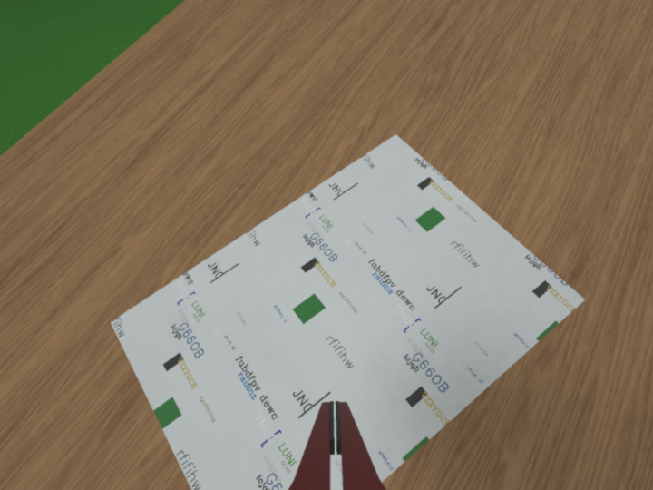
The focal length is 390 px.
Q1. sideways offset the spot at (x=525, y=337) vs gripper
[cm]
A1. right 13.9

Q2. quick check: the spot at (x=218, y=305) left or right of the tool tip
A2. left

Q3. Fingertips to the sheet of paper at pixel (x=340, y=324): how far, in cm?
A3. 14.4

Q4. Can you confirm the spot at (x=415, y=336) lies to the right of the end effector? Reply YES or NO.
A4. YES

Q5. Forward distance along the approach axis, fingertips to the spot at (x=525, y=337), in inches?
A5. 5.1

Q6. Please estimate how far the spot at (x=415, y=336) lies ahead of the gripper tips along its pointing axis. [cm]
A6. 13.4

